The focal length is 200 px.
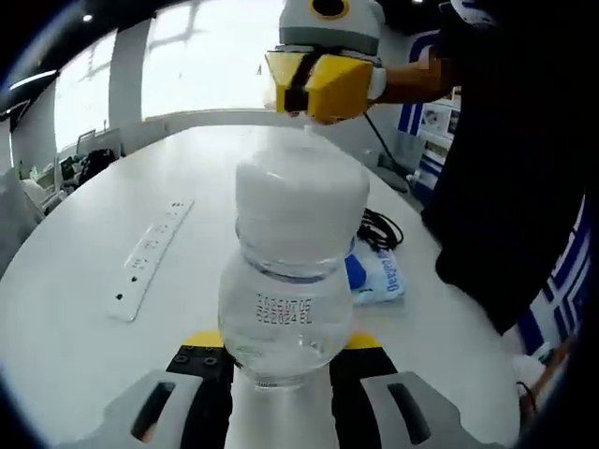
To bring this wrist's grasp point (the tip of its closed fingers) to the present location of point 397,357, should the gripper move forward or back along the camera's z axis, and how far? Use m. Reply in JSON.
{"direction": "forward", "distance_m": 0.041}

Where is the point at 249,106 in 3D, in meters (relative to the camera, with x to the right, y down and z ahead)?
(-0.485, -1.481, 1.868)

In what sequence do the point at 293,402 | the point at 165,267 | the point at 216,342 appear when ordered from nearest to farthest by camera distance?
the point at 216,342 < the point at 293,402 < the point at 165,267

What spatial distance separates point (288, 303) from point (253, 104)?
7.851 ft

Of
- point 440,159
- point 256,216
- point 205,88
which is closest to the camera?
point 256,216

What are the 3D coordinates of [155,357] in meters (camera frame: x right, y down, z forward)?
(-0.143, 0.127, 0.142)

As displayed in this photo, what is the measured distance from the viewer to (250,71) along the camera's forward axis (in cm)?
160.0

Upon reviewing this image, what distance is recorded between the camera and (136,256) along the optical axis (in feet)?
0.805

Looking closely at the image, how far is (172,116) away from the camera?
5.854ft

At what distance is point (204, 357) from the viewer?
0.227 ft

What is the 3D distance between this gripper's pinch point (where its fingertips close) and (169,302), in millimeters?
166

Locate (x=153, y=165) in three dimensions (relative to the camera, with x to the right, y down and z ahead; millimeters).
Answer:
(-519, -269, 579)

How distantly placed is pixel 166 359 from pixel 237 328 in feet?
0.532

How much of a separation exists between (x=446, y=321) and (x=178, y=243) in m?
0.418

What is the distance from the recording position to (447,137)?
1032mm

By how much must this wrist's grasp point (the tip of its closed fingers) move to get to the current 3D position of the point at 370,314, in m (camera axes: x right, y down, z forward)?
(0.095, 0.042, 0.086)

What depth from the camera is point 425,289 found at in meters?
0.240

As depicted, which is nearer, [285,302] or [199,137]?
[285,302]

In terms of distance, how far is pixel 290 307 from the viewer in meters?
0.063

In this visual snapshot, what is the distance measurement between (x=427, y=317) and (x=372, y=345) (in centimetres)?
19.4

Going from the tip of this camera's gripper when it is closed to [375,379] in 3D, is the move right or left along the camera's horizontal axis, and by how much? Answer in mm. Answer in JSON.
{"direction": "right", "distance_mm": 33}

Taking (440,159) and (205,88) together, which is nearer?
(440,159)

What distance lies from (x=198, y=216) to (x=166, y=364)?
0.860 ft

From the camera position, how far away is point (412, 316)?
0.678 feet

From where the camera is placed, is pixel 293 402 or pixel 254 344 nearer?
pixel 254 344

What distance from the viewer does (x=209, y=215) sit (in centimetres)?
34.2

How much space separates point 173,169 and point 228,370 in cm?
63.8
